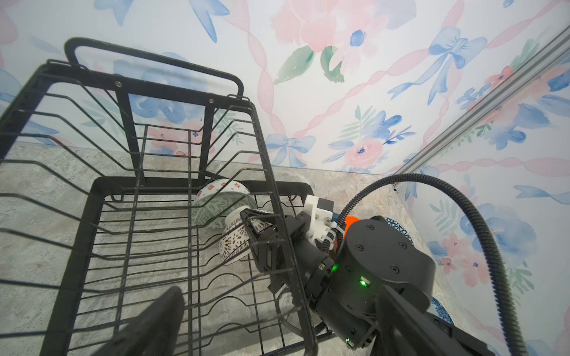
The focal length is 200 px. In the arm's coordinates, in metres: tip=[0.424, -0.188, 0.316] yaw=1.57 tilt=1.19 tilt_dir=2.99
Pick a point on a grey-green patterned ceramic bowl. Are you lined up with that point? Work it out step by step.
Grey-green patterned ceramic bowl: at (212, 211)
Going straight down, the gripper lands at: (210, 342)
Gap right in the image ≈ -0.038 m
Gap up in the image ≈ 0.193 m
Image right, in the arm's axes = (cos(yaw), sin(yaw)) = (cos(1.57), sin(1.57)) = (0.001, 1.000)
Image up, in the arm's axes = (-sin(yaw), cos(yaw)) = (-1.000, 0.001)
Move = gap right × image right + gap up × image up = -0.038 × (0.001, 1.000) + 0.193 × (-1.000, 0.001) = (-0.193, -0.038) m
Goal = tip + move = (0.424, -0.188) + (-0.193, -0.038) = (0.231, -0.226) m
Length of the move = √((-0.193)² + (-0.038)²) = 0.197 m
Lined up (within 0.02 m)? 0.197 ≥ 0.02, so no
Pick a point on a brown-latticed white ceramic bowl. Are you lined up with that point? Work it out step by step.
Brown-latticed white ceramic bowl: at (234, 246)
Going straight down, the gripper lands at: (210, 342)
Gap right in the image ≈ 0.001 m
Gap up in the image ≈ 0.097 m
Image right, in the arm's axes = (cos(yaw), sin(yaw)) = (cos(1.57), sin(1.57)) = (0.001, 1.000)
Image up, in the arm's axes = (-sin(yaw), cos(yaw)) = (-1.000, 0.001)
Move = gap right × image right + gap up × image up = 0.001 × (0.001, 1.000) + 0.097 × (-1.000, 0.001) = (-0.097, 0.001) m
Goal = tip + move = (0.424, -0.188) + (-0.097, 0.001) = (0.327, -0.187) m
Length of the move = √((-0.097)² + 0.001²) = 0.097 m
Lined up (within 0.02 m)? 0.097 ≥ 0.02, so no
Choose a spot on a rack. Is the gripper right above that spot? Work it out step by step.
Rack: at (93, 197)
Going straight down, the gripper lands at: (210, 342)
Gap right in the image ≈ -0.214 m
Gap up in the image ≈ 0.163 m
Image right, in the arm's axes = (cos(yaw), sin(yaw)) = (cos(1.57), sin(1.57)) = (0.001, 1.000)
Image up, in the arm's axes = (-sin(yaw), cos(yaw)) = (-1.000, 0.001)
Move = gap right × image right + gap up × image up = -0.214 × (0.001, 1.000) + 0.163 × (-1.000, 0.001) = (-0.163, -0.214) m
Goal = tip + move = (0.424, -0.188) + (-0.163, -0.214) = (0.261, -0.402) m
Length of the move = √((-0.163)² + (-0.214)²) = 0.269 m
Lined up (within 0.02 m)? 0.269 ≥ 0.02, so no
